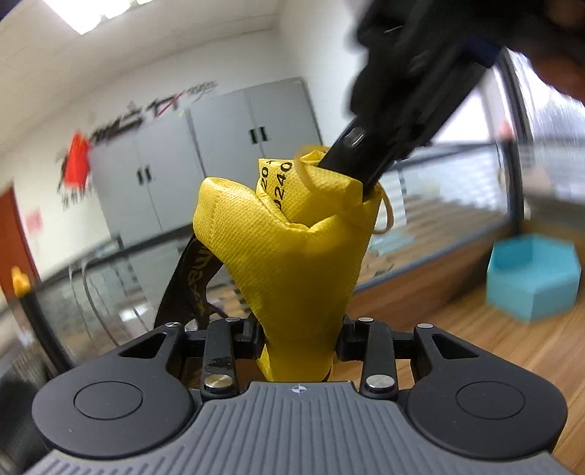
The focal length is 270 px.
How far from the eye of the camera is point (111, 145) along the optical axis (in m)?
1.768

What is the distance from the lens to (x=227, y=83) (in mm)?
2246

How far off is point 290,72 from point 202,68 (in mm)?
861

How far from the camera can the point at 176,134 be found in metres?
1.881

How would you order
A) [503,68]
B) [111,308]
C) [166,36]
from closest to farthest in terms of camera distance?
[111,308], [503,68], [166,36]

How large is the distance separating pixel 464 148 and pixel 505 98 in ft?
4.170

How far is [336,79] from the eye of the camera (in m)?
1.501

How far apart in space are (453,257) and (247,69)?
2.534 metres

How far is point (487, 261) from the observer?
2.037ft

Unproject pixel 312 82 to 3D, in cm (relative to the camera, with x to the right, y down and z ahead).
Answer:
(8.9, -122.1, 186.8)

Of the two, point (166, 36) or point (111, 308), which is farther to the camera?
point (166, 36)

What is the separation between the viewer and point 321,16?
4.239 ft

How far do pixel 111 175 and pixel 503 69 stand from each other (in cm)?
298.0

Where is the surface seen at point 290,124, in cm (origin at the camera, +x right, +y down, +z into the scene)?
(-8.9, -92.2, 205.0)

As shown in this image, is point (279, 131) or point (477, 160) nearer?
point (477, 160)

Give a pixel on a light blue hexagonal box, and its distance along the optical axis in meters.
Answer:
(533, 278), 0.528 meters

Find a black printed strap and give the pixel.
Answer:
(194,285)

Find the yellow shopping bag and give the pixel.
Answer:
(293, 256)

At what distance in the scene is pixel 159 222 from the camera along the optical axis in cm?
201.0

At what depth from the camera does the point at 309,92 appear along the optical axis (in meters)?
2.015
